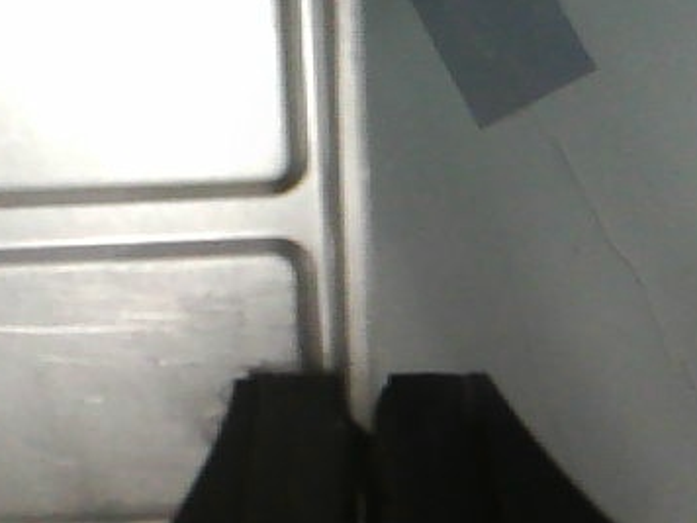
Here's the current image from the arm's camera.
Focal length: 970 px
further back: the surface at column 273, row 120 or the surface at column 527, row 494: The surface at column 273, row 120
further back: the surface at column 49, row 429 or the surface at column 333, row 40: The surface at column 49, row 429
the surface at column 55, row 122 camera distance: 12 cm
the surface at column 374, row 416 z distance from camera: 10 cm
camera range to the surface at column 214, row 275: 12 cm
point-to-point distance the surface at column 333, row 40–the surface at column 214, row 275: 3 cm
